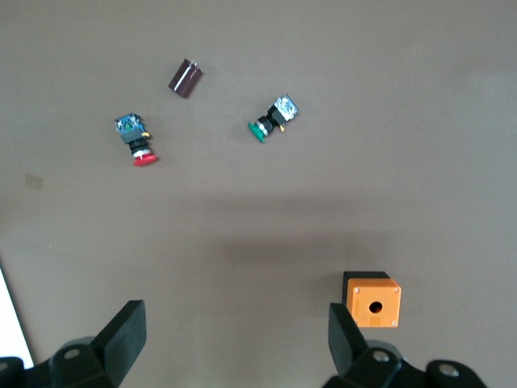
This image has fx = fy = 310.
### Looking at this image, would you say the orange box @ (372,294) sits to the right of the gripper?
(A) No
(B) Yes
B

### Going by the photo, to move the dark maroon block @ (187,76) to where the orange box @ (372,294) is, would you go right or left?
(A) left
(B) right
B

### Would a 0.6 m advance of the gripper leave its fingertips short of the spot where they're even with the orange box @ (372,294)?
(A) Yes
(B) No
B

### If the robot picked up the dark maroon block @ (187,76), which way would it have to carry it in the image to reach the orange box @ (372,294), down or up?
(A) up
(B) down
B

